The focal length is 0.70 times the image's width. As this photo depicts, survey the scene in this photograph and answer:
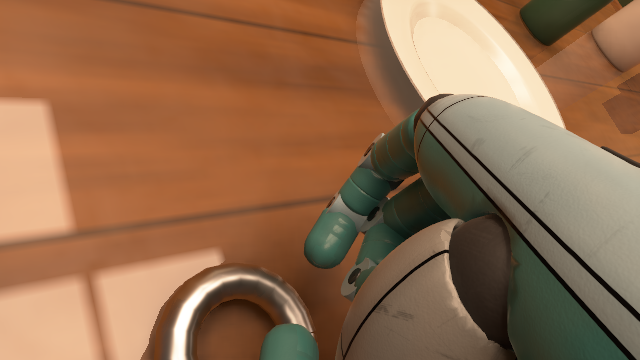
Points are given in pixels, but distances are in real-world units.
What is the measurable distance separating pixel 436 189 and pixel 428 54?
0.329m

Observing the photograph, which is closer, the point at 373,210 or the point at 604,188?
the point at 604,188

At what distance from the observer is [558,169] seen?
83 mm

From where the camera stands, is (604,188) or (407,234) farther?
(407,234)

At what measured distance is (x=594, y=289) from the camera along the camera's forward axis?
6.3 cm

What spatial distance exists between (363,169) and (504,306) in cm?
12.0

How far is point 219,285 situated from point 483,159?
0.124 meters

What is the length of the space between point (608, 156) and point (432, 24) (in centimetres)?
40.0

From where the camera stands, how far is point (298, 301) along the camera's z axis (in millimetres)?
202

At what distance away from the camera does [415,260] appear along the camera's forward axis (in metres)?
0.091

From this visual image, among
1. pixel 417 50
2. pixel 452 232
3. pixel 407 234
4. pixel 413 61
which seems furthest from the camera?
pixel 417 50

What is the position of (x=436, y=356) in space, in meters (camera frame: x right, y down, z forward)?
(0.022, 0.033, 0.085)

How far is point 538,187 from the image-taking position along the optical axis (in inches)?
3.24

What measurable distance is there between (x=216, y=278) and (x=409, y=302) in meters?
0.115

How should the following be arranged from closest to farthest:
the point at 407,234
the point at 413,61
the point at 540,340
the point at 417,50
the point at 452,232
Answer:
the point at 540,340 → the point at 452,232 → the point at 407,234 → the point at 413,61 → the point at 417,50

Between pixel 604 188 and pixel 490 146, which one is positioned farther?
pixel 490 146

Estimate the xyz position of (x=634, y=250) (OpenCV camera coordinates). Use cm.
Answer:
(4.4, 1.0, 6.3)

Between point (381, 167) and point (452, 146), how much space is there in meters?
0.072

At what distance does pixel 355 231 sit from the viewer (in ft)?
0.659

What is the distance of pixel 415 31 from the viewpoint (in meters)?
0.422

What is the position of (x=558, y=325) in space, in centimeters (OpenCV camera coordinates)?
(3.5, 2.1, 6.6)

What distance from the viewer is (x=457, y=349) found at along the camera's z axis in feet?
0.275

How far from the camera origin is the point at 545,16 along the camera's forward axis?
2.037 ft
